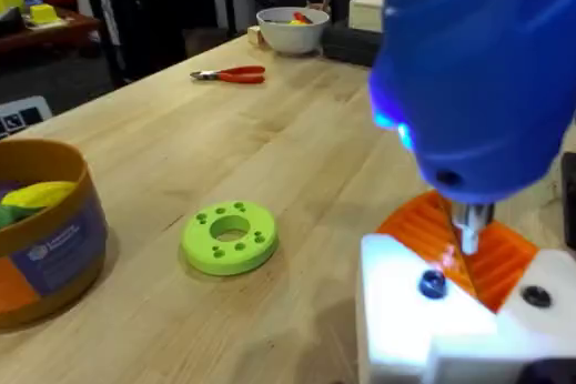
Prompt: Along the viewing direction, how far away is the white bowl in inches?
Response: 31.8

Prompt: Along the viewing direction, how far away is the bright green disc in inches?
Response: 15.6

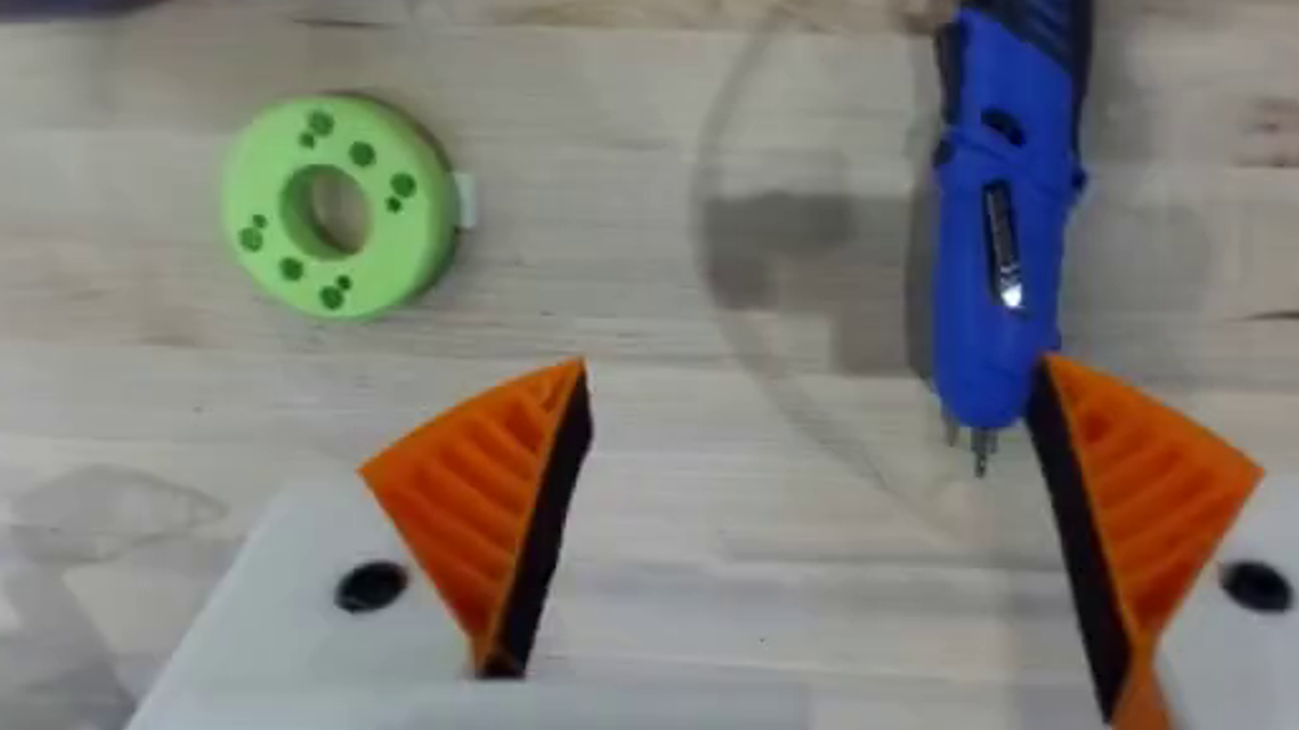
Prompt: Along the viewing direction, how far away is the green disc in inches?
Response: 13.9

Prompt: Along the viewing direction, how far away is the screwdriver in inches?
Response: 12.3

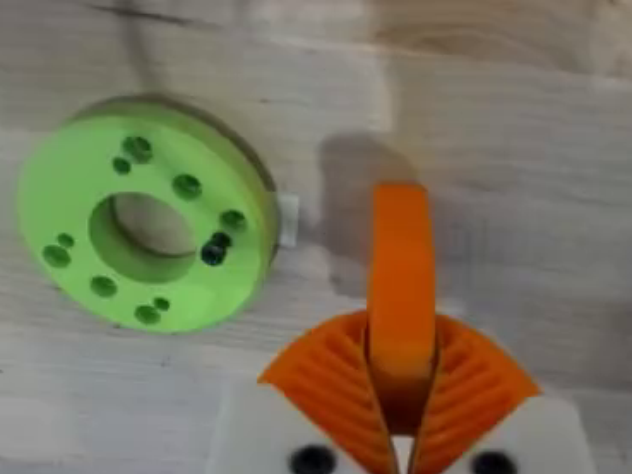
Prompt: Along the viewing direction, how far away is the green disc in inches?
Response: 8.1

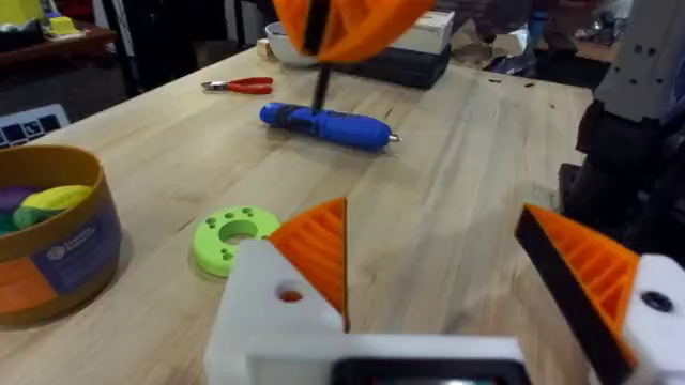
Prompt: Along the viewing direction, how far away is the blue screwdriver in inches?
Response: 21.6

